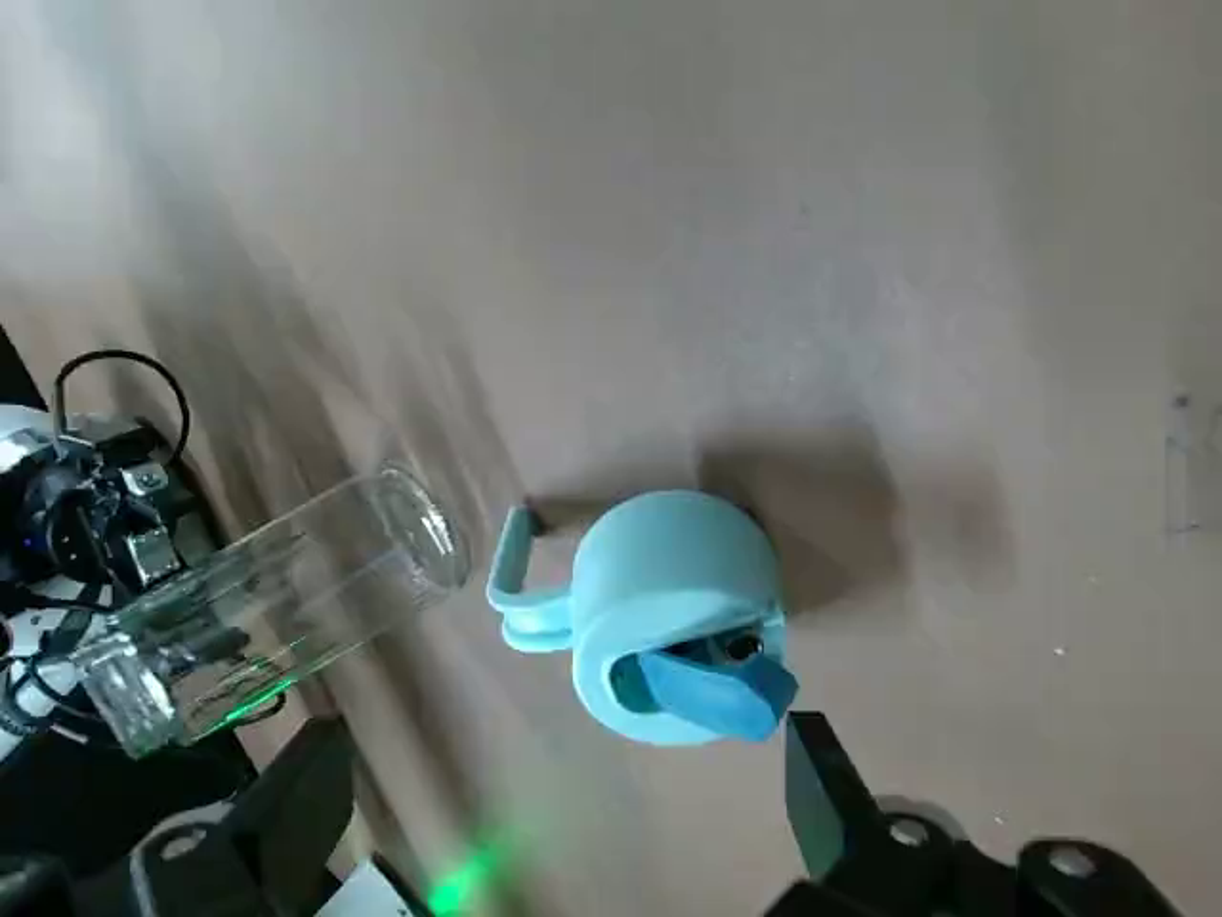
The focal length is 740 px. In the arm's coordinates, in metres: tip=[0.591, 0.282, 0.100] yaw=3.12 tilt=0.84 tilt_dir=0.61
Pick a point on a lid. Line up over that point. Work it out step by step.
Lid: at (673, 618)
Spot straight below the gripper: (721, 590)
Gap right in the picture ≈ -0.008 m
Gap up in the picture ≈ -0.007 m
Picture right, in the arm's axes = (cos(yaw), sin(yaw)) = (cos(3.12), sin(3.12)) = (-1.000, 0.022)
Picture up, in the arm's axes = (-sin(yaw), cos(yaw)) = (-0.022, -1.000)
Move = gap right · picture right + gap up · picture up = -0.008 · (-1.000, 0.022) + (-0.007) · (-0.022, -1.000) = (0.008, 0.007) m
New position = tip + move = (0.591, 0.282) + (0.008, 0.007) = (0.599, 0.289) m
Distance to move = √(0.008² + 0.007²) = 0.011 m
Lined up to begin with (within 0.02 m)? 0.011 < 0.02, so yes
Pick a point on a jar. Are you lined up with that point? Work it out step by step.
Jar: at (287, 593)
Spot straight below the gripper: (721, 590)
Gap right in the picture ≈ -0.198 m
Gap up in the picture ≈ -0.095 m
Picture right, in the arm's axes = (cos(yaw), sin(yaw)) = (cos(3.12), sin(3.12)) = (-1.000, 0.022)
Picture up, in the arm's axes = (-sin(yaw), cos(yaw)) = (-0.022, -1.000)
Move = gap right · picture right + gap up · picture up = -0.198 · (-1.000, 0.022) + (-0.095) · (-0.022, -1.000) = (0.200, 0.091) m
New position = tip + move = (0.591, 0.282) + (0.200, 0.091) = (0.791, 0.373) m
Distance to move = √(0.200² + 0.091²) = 0.220 m
Lined up (within 0.02 m)? 0.220 ≥ 0.02, so no
